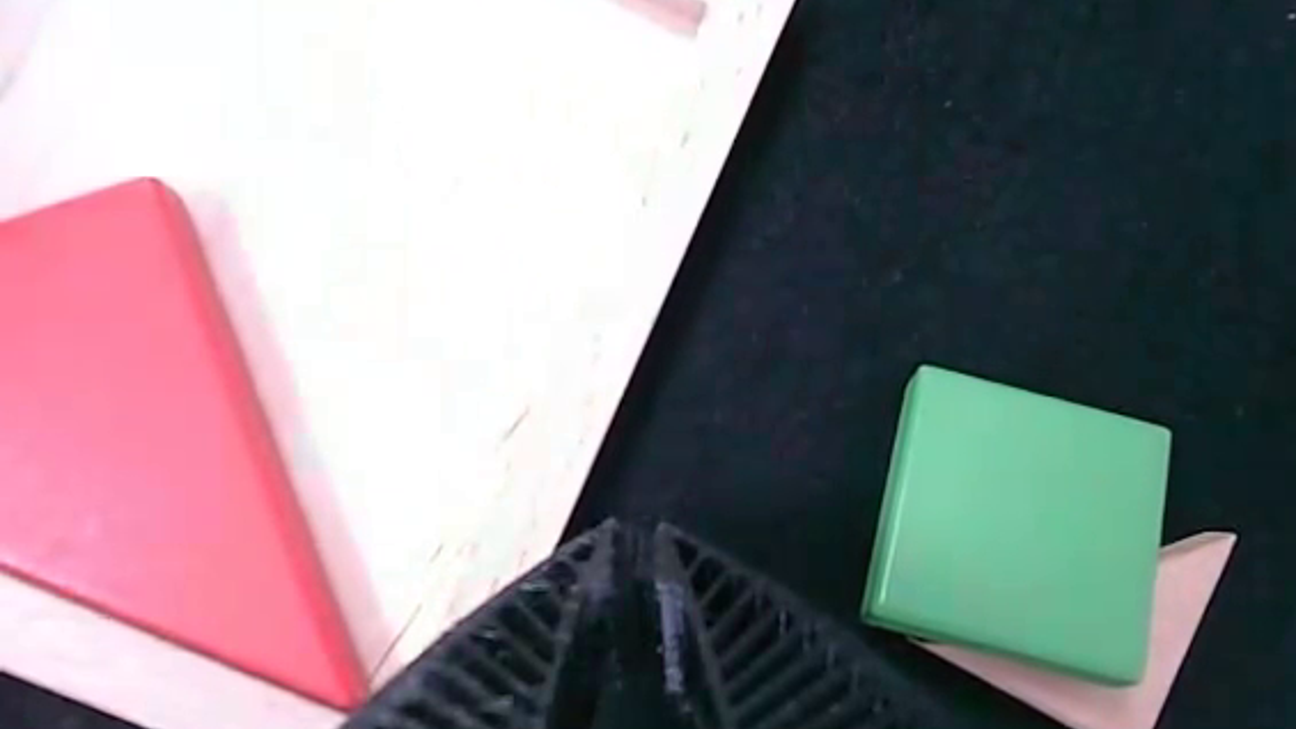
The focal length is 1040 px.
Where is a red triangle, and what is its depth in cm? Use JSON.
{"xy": [129, 434], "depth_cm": 12.7}
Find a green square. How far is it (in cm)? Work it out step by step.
Pixel: (1019, 526)
Opposite edges: (884, 491), (1158, 560)
Size in the image = √((1158 - 884)² + (560 - 491)²) = 283 px
Real size ≈ 3.6 cm
Distance = focal length × real size / size in the image = 1040 × 3.6 / 283 = 13.2 cm
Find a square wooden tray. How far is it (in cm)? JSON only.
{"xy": [496, 182], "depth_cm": 13.9}
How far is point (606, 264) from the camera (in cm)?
14.0
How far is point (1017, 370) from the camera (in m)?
0.15
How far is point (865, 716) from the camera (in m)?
0.10
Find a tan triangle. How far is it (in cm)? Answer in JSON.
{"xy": [1177, 626], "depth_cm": 14.2}
